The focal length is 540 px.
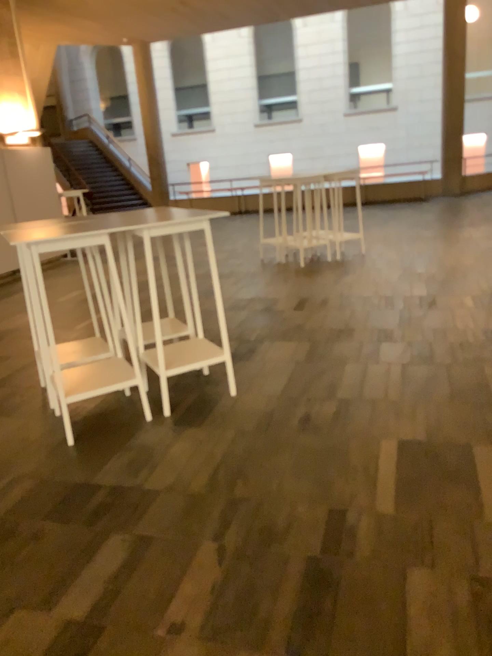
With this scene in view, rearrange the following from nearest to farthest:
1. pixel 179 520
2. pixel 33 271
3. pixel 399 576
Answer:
pixel 399 576
pixel 179 520
pixel 33 271

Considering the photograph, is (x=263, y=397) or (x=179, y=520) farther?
(x=263, y=397)

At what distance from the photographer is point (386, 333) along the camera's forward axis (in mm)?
4430

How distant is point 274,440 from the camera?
292 centimetres

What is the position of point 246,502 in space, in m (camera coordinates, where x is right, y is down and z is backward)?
(0.01, 0.81, -2.42)

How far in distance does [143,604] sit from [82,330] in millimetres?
2842

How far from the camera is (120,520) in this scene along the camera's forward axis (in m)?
2.37

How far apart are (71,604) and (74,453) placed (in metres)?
1.12

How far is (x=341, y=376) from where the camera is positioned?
3664 mm

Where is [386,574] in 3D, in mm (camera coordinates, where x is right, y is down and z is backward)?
(509, 908, -1939)

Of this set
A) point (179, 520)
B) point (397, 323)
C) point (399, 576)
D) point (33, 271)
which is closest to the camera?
point (399, 576)

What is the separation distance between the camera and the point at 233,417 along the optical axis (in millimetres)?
3219

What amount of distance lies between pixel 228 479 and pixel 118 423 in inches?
37.2

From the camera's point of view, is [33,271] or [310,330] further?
[310,330]

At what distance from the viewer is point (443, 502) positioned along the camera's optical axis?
2.31 metres

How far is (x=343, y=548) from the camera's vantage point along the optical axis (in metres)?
2.08

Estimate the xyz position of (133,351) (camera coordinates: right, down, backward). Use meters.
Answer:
(-0.71, 0.19, -3.46)

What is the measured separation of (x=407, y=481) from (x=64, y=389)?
1.91m

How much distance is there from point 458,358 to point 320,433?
1.42m

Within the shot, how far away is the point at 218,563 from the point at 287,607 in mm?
336

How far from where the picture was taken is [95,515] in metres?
2.42

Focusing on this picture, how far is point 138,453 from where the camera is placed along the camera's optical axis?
2.90 m
